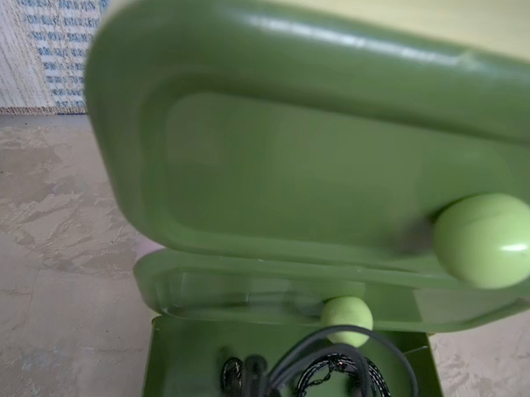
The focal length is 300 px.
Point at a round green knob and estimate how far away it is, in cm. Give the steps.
Location: (488, 230)
Opposite edges: (490, 194), (490, 288)
Apparent size = 288 - 194 = 94 px
Real size ≈ 2.2 cm
Distance = focal length * real size / apparent size = 300 * 2.2 / 94 = 7.0 cm
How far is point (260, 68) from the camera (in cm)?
4.5
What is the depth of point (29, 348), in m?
0.209
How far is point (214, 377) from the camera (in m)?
0.217
